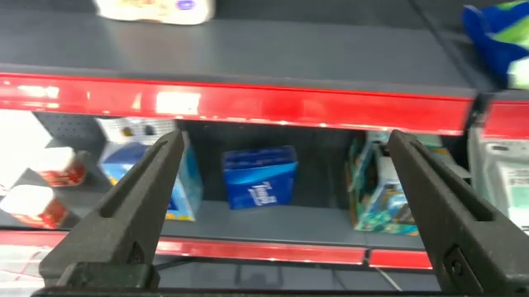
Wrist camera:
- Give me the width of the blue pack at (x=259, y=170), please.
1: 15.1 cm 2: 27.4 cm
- 1
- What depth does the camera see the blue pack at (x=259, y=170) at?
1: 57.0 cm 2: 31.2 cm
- 1
